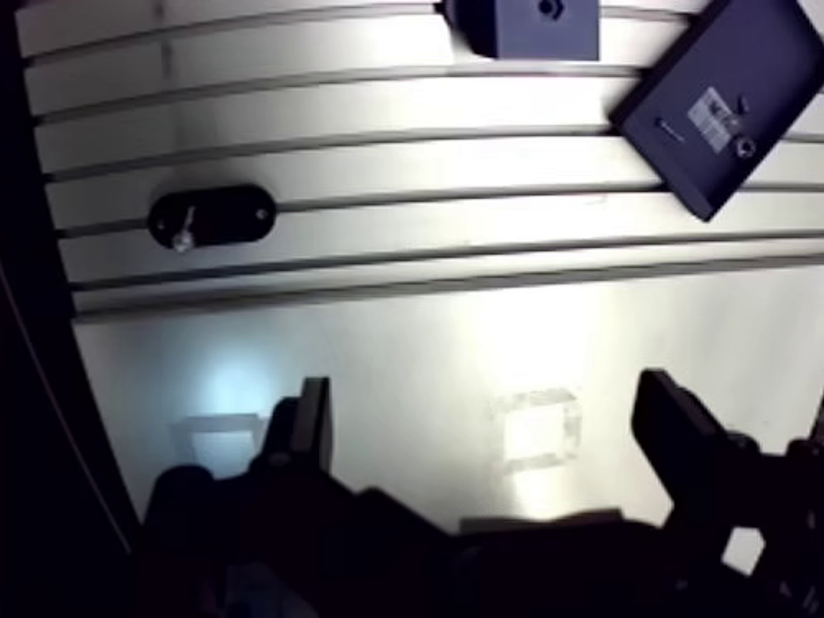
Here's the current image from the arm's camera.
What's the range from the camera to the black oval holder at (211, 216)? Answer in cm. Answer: It's roughly 47.8 centimetres from the lens.
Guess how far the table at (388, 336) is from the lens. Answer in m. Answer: 0.538 metres from the camera.
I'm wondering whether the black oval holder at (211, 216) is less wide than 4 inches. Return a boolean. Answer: true
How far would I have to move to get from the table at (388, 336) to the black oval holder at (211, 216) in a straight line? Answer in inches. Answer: Roughly 7.1 inches in a straight line.
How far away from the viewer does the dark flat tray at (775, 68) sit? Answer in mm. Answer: Estimated at 451 millimetres.
